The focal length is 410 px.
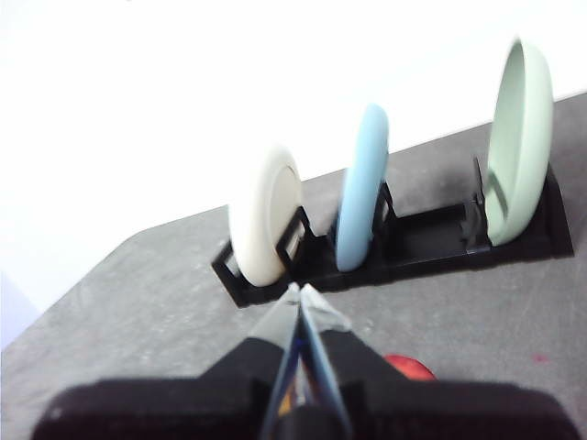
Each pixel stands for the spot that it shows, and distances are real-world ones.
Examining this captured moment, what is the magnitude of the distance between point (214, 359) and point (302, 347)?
420mm

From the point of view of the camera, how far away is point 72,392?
5.5 centimetres

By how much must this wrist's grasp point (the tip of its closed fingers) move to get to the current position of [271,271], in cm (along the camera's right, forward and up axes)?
(-3.7, 37.5, -4.0)

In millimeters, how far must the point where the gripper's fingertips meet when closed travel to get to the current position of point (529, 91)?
291

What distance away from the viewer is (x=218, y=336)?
534mm

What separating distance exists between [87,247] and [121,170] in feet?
1.02

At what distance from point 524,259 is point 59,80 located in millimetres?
981

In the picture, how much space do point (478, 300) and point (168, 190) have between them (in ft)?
2.65

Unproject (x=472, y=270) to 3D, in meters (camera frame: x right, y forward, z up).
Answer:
(0.180, 0.435, -0.055)

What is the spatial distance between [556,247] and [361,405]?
1.329 ft

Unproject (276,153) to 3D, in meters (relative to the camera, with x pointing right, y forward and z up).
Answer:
(-0.030, 0.501, 0.079)

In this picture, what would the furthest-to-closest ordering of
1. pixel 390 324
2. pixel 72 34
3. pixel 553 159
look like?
pixel 72 34, pixel 553 159, pixel 390 324

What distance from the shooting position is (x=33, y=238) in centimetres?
119.7

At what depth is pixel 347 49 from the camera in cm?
74.2

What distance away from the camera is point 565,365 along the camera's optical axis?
306mm

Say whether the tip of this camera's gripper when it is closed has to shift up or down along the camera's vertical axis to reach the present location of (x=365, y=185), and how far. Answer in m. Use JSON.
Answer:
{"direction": "up", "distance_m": 0.057}

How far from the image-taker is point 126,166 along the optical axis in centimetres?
100.8

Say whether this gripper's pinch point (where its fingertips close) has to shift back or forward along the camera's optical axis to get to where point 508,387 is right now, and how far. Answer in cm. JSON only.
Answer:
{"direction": "back", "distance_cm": 7.5}

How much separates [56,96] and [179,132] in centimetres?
30.1

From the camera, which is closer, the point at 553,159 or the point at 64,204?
the point at 553,159

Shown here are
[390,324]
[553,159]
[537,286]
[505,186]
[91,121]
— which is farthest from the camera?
[91,121]

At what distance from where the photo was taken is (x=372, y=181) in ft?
1.30

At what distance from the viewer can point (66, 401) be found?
5.4 cm

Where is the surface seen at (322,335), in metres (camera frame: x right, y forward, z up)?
(0.005, 0.097, -0.028)

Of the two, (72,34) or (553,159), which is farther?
(72,34)

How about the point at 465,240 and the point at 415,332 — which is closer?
the point at 415,332

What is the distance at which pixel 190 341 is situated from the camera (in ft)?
1.82
